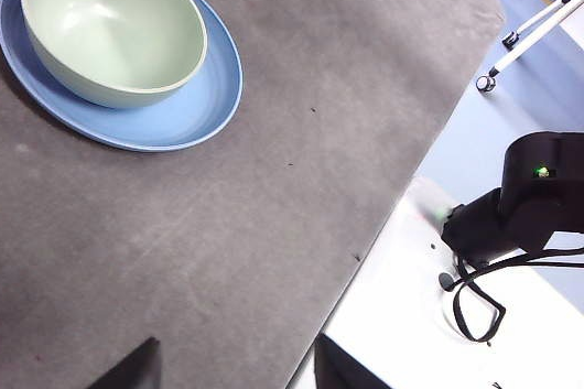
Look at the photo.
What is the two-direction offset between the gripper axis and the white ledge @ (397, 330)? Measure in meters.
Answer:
0.139 meters to the right, 0.169 meters down.
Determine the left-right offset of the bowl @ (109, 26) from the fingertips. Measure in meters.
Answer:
0.114 meters to the left.
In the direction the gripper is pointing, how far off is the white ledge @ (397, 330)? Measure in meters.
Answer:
0.283 meters.
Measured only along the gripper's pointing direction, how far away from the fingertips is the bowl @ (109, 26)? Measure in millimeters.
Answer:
367 millimeters.
